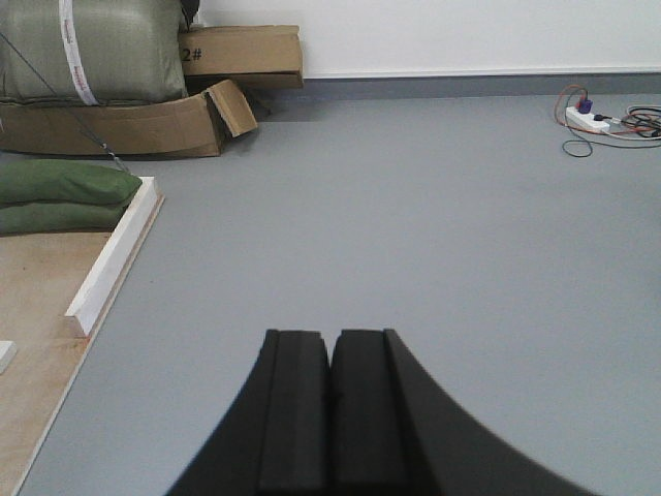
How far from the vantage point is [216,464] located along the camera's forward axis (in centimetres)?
8.4

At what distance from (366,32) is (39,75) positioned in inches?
53.41

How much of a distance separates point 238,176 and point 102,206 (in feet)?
1.700

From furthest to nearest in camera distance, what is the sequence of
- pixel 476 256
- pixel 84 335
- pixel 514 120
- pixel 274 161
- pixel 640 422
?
pixel 514 120
pixel 274 161
pixel 476 256
pixel 84 335
pixel 640 422

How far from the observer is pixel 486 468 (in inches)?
3.11

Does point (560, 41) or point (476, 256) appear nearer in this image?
point (476, 256)

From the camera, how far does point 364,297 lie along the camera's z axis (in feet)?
4.644

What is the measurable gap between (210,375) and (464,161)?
4.244ft

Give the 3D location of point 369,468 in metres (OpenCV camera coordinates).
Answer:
(0.007, 0.042, 0.090)

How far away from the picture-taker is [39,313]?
138.2 cm

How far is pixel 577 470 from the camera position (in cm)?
101.1

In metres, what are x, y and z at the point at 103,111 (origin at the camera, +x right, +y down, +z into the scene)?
(-0.852, -0.448, 1.928)

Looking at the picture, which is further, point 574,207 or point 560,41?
point 560,41

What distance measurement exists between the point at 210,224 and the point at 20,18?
1.009 m

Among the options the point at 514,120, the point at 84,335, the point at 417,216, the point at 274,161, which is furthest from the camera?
the point at 514,120

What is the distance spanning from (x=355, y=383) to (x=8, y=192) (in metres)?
1.817

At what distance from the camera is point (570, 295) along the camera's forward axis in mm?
1409

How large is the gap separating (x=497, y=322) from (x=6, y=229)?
1.521 m

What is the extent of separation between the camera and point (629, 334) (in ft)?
4.230

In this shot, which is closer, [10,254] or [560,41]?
[10,254]

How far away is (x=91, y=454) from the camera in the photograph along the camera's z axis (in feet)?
3.501

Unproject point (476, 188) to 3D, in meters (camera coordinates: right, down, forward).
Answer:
(0.528, -0.152, 1.855)

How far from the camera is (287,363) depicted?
11.4cm
